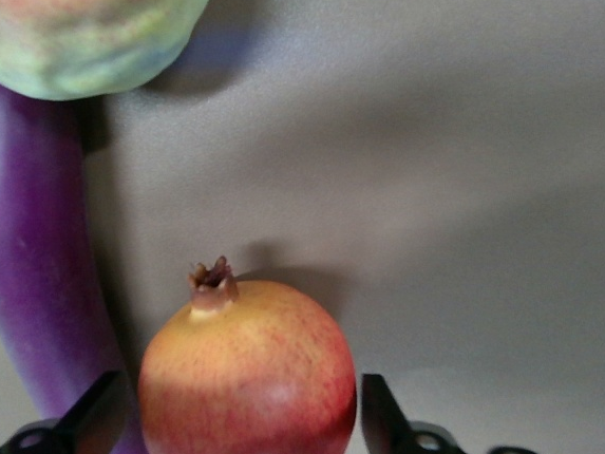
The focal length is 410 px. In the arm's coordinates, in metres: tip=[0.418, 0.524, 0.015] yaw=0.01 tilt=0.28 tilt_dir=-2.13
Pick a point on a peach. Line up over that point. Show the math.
Peach: at (70, 27)
Spot straight below the gripper: (256, 352)
Gap right in the picture ≈ -0.024 m
Gap up in the picture ≈ 0.124 m
Picture right, in the arm's axes = (cos(yaw), sin(yaw)) = (cos(0.01), sin(0.01)) = (1.000, 0.010)
Picture up, in the arm's axes = (-sin(yaw), cos(yaw)) = (-0.010, 1.000)
Move = gap right · picture right + gap up · picture up = -0.024 · (1.000, 0.010) + 0.124 · (-0.010, 1.000) = (-0.025, 0.124) m
Target = tip + move = (0.418, 0.524) + (-0.025, 0.124) = (0.393, 0.648) m
Length of the move = √((-0.025)² + 0.124²) = 0.126 m
Already lined up (within 0.02 m)? 0.126 ≥ 0.02, so no
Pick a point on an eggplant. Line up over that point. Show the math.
Eggplant: at (27, 264)
Spot straight below the gripper: (256, 352)
Gap right in the picture ≈ -0.071 m
Gap up in the picture ≈ 0.056 m
Picture right, in the arm's axes = (cos(yaw), sin(yaw)) = (cos(0.01), sin(0.01)) = (1.000, 0.010)
Picture up, in the arm's axes = (-sin(yaw), cos(yaw)) = (-0.010, 1.000)
Move = gap right · picture right + gap up · picture up = -0.071 · (1.000, 0.010) + 0.056 · (-0.010, 1.000) = (-0.072, 0.055) m
Target = tip + move = (0.418, 0.524) + (-0.072, 0.055) = (0.346, 0.579) m
Length of the move = √((-0.072)² + 0.055²) = 0.091 m
Already lined up (within 0.02 m)? 0.091 ≥ 0.02, so no
